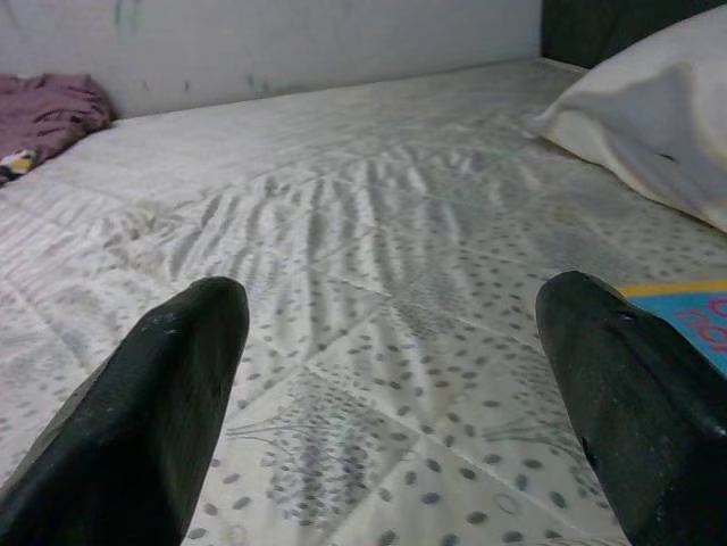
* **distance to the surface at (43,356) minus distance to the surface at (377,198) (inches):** -7.8
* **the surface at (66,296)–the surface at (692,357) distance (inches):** 20.8
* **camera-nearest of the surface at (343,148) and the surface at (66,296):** surface at (66,296)
